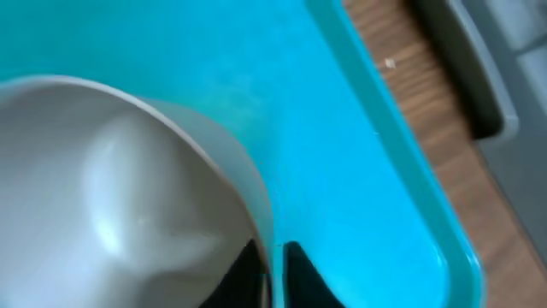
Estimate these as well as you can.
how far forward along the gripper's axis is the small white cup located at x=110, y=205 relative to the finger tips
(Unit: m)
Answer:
about 0.032 metres
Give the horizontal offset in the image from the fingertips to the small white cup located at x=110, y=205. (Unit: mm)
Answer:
left by 74 millimetres
